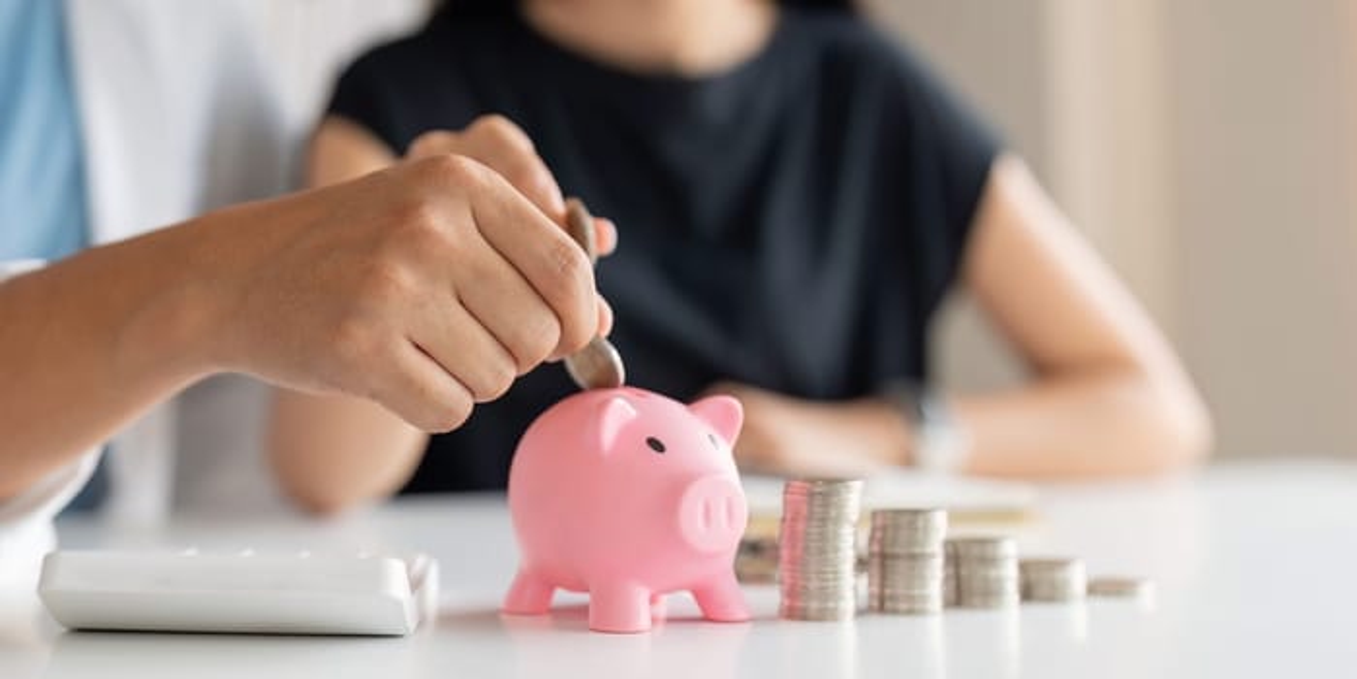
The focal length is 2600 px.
Distance of the white calculator from the lens? Answer in a sentence. Seen from the camera, the white calculator lies at a depth of 2.7 feet.
Camera-to-pink piggy bank range? Answer in a sentence. The pink piggy bank has a depth from the camera of 2.8 feet.
Estimate how far from the lens the black sleeveless top is. Answer in a sentence. From the look of it, the black sleeveless top is 5.7 feet from the camera.
What's the distance to pixel (1150, 43) from the camera position? Answer in a sentence. Looking through the camera, pixel (1150, 43) is about 7.3 feet away.
Which one's further back, pixel (278, 222) or pixel (200, 80)? Answer in a sentence. For pixel (278, 222) versus pixel (200, 80), the deeper object is pixel (200, 80).
